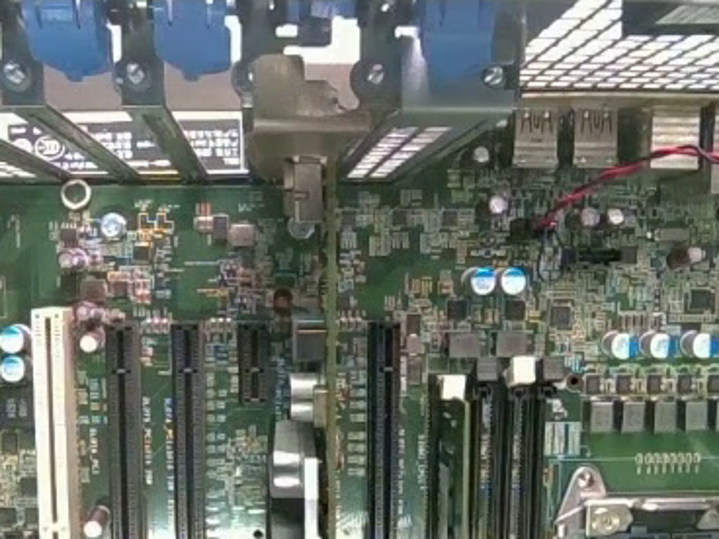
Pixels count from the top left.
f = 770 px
Operator: Along the viewing direction, how far away is the motherboard at (235, 362) (mm)?
Robot: 240 mm or so.
Operator: Along the viewing direction, how far away is pixel (639, 319) (mm)?
Robot: 256 mm or so.
Operator: Along the viewing direction, how far away is pixel (340, 340) (mm)?
Robot: 244 mm or so.
Operator: Along the viewing direction, how far away is pixel (360, 65) (mm)?
Robot: 137 mm or so.
